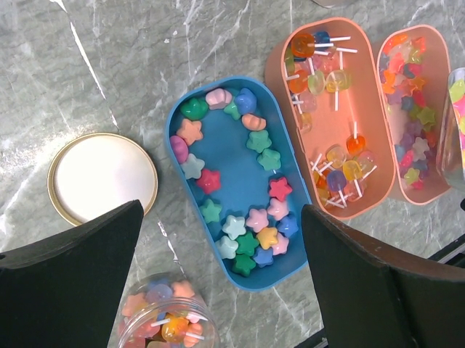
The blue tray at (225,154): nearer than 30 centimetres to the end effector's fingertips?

yep

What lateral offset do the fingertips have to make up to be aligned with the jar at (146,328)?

6.3 centimetres to the left

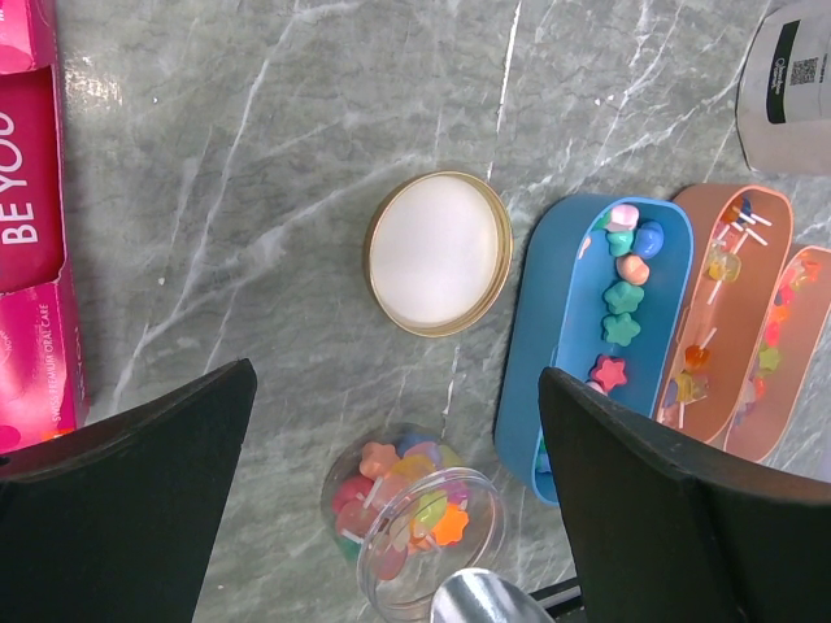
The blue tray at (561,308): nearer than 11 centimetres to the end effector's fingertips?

nope

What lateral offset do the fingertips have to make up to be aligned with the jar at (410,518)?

0.4 centimetres to the right

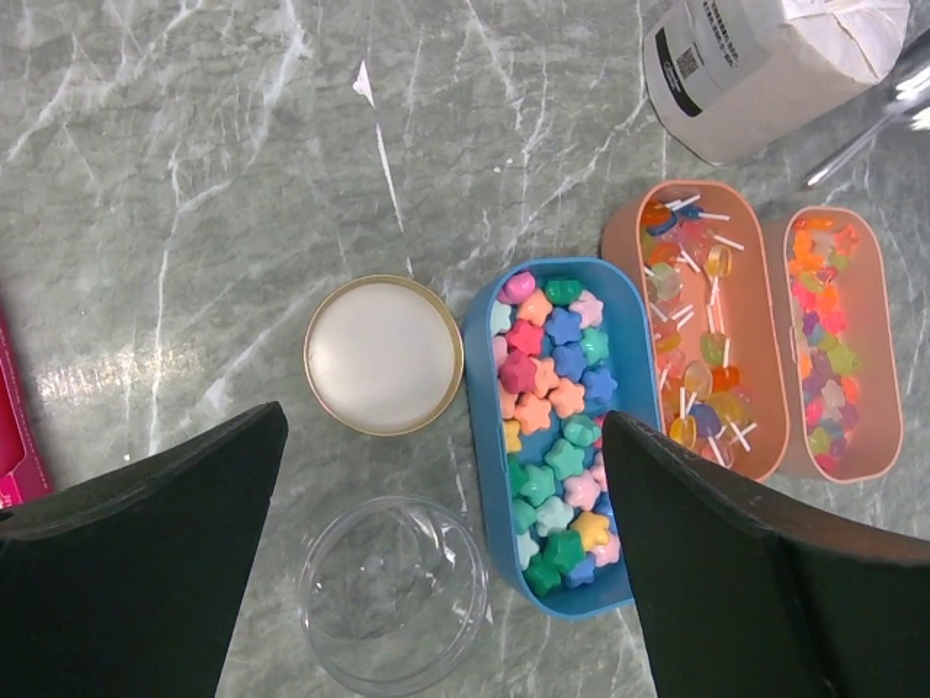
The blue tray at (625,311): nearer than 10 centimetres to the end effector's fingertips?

nope

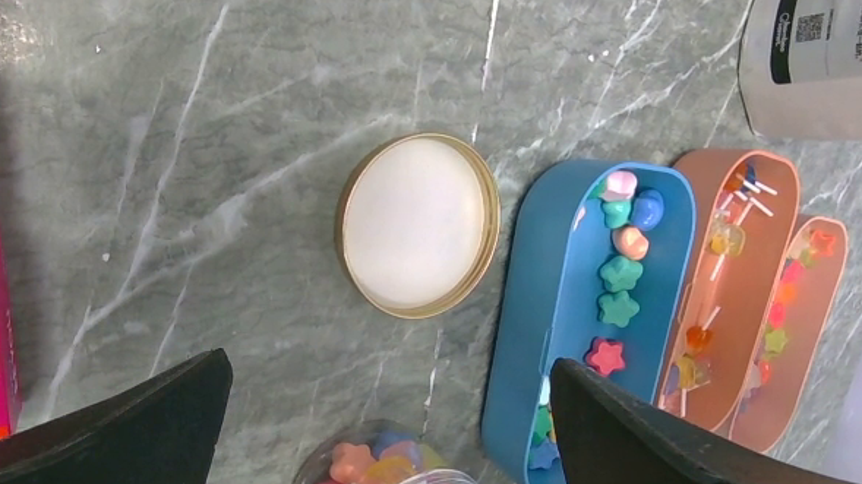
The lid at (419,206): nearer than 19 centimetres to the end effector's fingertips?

yep

